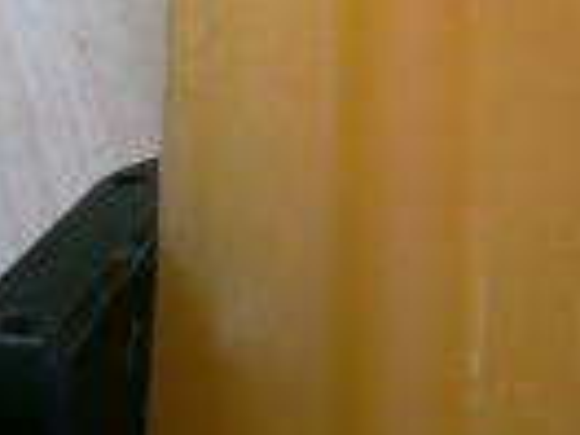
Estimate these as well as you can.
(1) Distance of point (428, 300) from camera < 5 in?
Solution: Yes.
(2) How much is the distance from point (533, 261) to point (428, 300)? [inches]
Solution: 0.3
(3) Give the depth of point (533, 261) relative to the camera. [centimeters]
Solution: 6.9
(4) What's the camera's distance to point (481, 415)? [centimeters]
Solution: 7.1
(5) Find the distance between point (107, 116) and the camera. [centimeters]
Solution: 12.7
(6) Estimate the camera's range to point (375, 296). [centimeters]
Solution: 7.4
